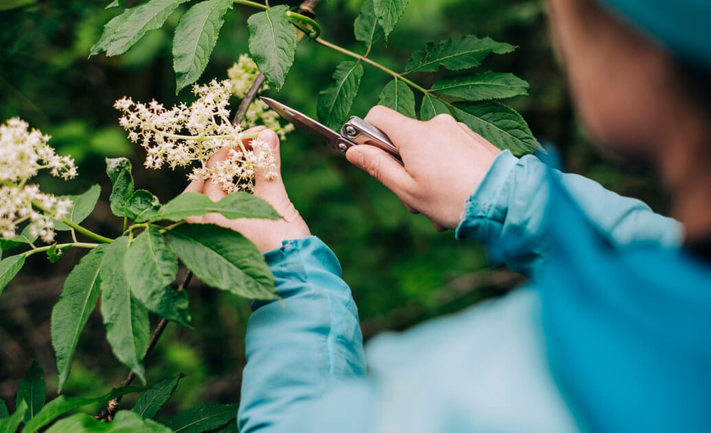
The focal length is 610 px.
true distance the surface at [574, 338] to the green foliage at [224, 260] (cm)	25
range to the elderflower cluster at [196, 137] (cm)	53
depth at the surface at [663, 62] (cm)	29
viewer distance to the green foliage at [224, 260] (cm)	44
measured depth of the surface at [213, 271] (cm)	44
